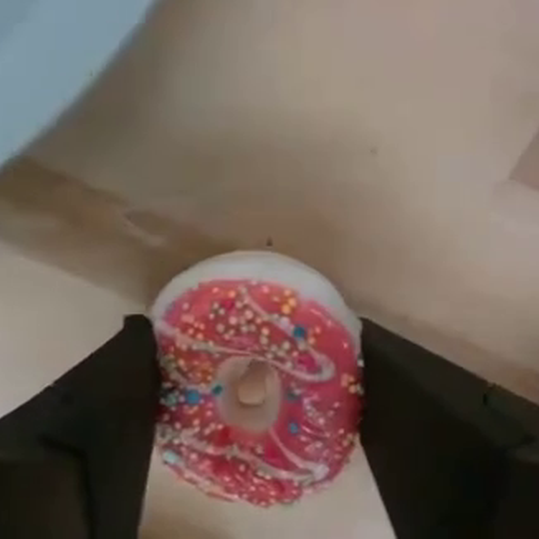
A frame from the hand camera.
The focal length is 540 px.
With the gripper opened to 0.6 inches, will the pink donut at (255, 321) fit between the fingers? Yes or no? No
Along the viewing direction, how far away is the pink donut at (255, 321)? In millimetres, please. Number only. 90
